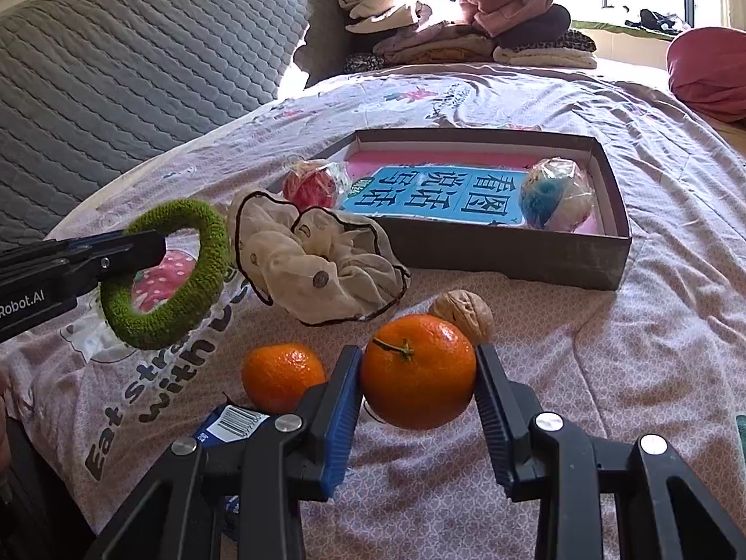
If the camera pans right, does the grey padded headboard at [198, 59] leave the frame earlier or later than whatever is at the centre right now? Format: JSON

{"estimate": "earlier"}

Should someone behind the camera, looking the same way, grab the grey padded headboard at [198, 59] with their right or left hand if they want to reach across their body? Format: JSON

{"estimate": "right"}

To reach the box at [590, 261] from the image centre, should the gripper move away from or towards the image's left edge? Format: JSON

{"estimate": "away from"}

